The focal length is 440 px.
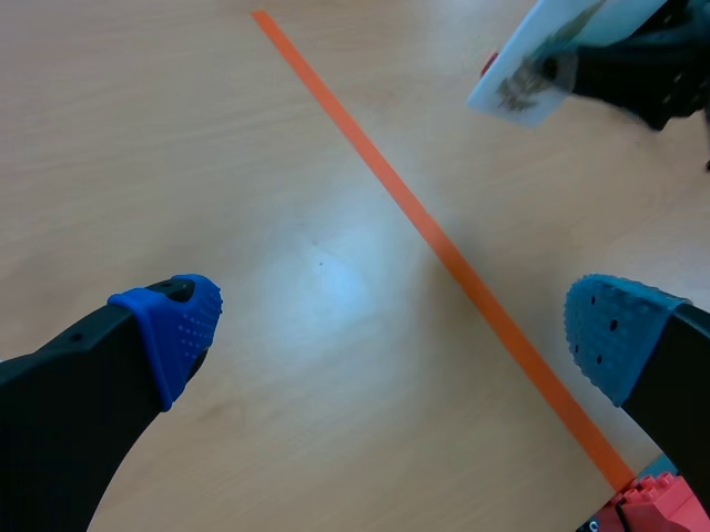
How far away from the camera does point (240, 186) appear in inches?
14.35

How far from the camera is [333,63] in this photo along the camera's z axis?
0.467m

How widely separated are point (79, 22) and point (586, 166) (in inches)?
21.23

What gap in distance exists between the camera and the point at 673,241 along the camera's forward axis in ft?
1.343

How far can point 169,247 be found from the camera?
326 millimetres

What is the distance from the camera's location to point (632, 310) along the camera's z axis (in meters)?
0.094

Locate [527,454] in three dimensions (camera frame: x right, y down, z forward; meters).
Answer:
(0.112, 0.120, 0.286)

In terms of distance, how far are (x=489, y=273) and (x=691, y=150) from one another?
331 mm

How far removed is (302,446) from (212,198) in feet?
0.676

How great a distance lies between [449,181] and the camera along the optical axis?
40.4 centimetres

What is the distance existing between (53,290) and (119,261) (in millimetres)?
45

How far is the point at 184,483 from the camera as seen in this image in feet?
0.822

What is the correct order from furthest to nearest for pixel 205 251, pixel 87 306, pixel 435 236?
pixel 435 236
pixel 205 251
pixel 87 306

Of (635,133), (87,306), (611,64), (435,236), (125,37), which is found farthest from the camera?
(635,133)

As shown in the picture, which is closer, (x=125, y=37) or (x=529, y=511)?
(x=529, y=511)

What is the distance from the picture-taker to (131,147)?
1.211 feet

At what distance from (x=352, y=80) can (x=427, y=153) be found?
121 mm

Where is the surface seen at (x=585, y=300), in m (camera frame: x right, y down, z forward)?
(0.057, 0.007, 0.108)

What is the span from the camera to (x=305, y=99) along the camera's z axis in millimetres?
432

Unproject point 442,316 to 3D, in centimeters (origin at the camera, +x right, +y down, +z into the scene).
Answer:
(6.3, 3.2, 33.0)

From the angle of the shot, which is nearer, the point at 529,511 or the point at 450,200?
the point at 529,511

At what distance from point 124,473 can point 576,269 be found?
364mm

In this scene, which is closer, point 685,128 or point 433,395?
point 433,395
